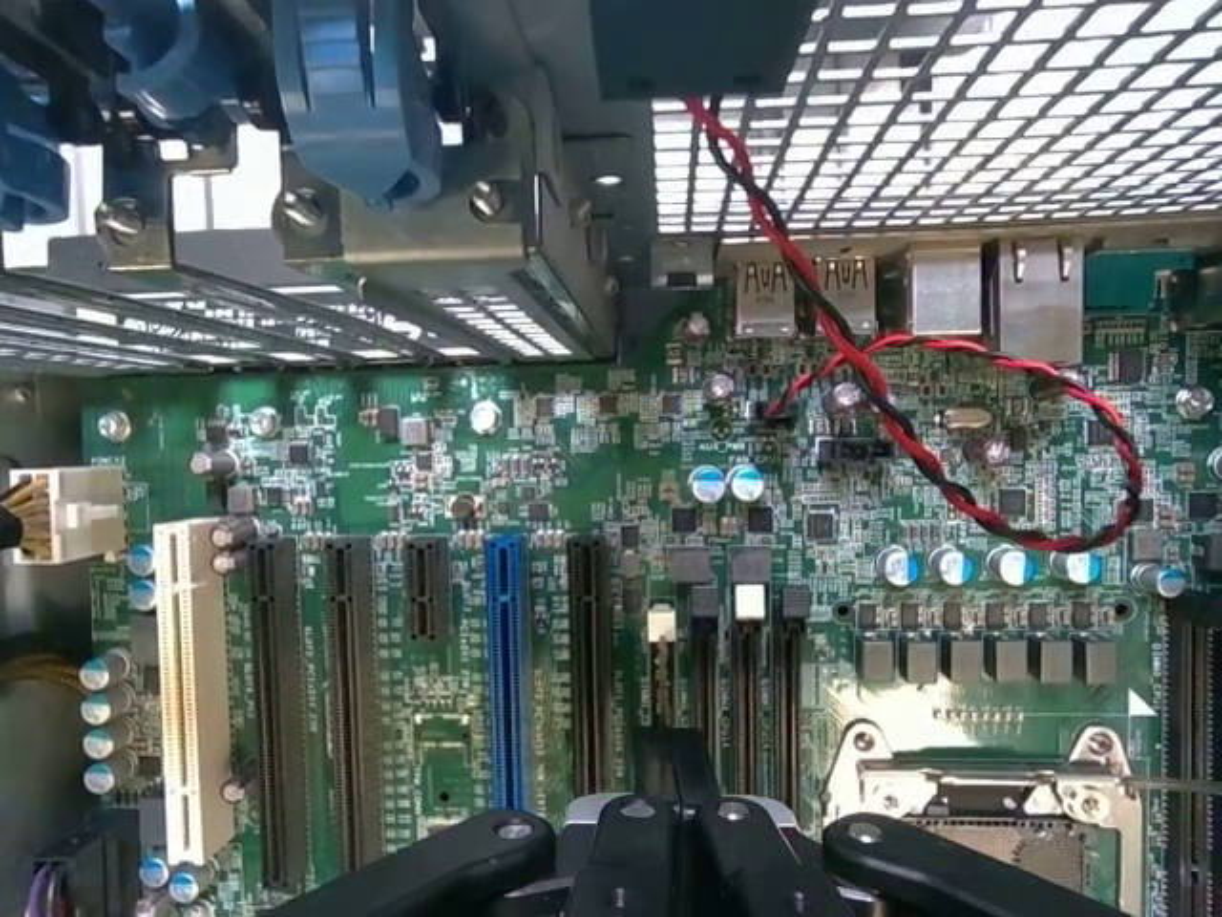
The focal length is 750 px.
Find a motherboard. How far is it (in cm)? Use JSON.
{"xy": [464, 577], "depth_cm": 19.4}
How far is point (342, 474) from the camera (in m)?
0.20
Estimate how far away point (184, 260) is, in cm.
8.5
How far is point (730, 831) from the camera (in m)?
0.09
